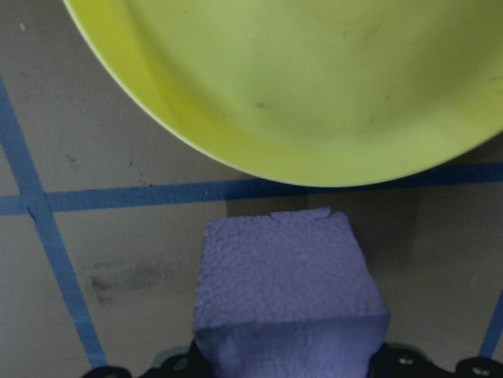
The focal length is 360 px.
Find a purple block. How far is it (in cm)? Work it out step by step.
Pixel: (287, 295)
Opposite edges: (196, 292), (380, 292)
Size in pixels = 380 - 196 = 184 px
True size ≈ 5.6 cm
Depth = focal length · true size / size in pixels = 360 · 5.6 / 184 = 11.0 cm
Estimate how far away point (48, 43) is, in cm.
13.3
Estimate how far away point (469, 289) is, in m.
0.20
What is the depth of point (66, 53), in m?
0.14
